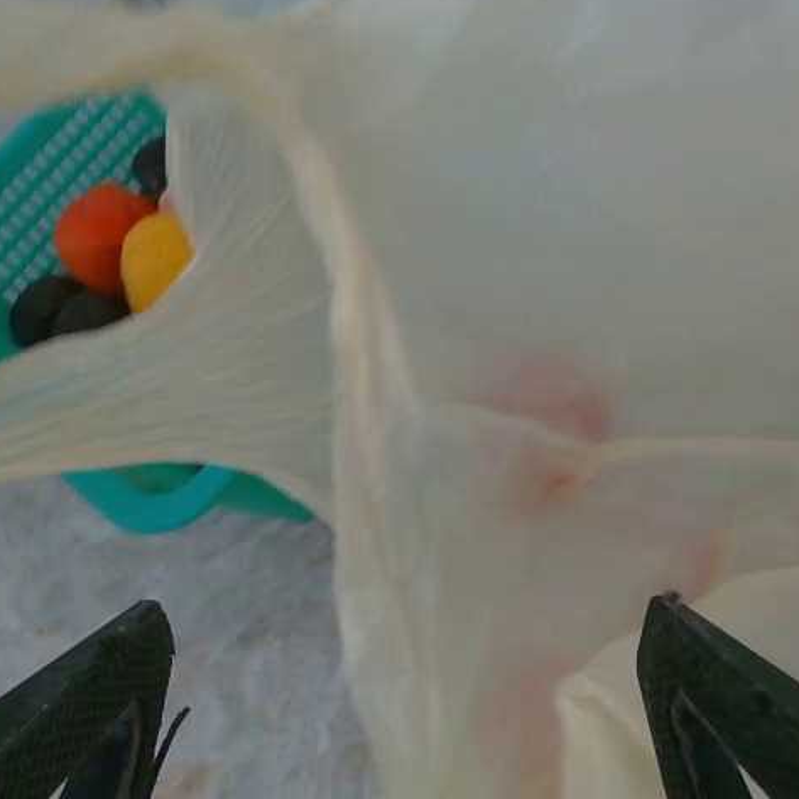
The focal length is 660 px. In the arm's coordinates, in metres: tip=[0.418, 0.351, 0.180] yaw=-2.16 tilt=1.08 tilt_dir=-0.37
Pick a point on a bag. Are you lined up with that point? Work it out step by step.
Bag: pixel (605, 242)
Spot straight below the gripper: (576, 736)
Gap right in the picture: about 0.041 m
Gap up in the picture: about 0.171 m
Picture right, in the arm's axes = (cos(yaw), sin(yaw)) = (cos(-2.16), sin(-2.16)) = (-0.556, -0.831)
Picture up, in the arm's axes = (-sin(yaw), cos(yaw)) = (0.831, -0.556)
Move = gap right * picture right + gap up * picture up = 0.041 * (-0.556, -0.831) + 0.171 * (0.831, -0.556) = (0.119, -0.129) m
Goal = tip + move = (0.418, 0.351) + (0.119, -0.129) = (0.537, 0.222) m
Distance to move = sqrt(0.119^2 + (-0.129)^2) = 0.176 m
Lined up (within 0.02 m)? 0.176 >= 0.02, so no
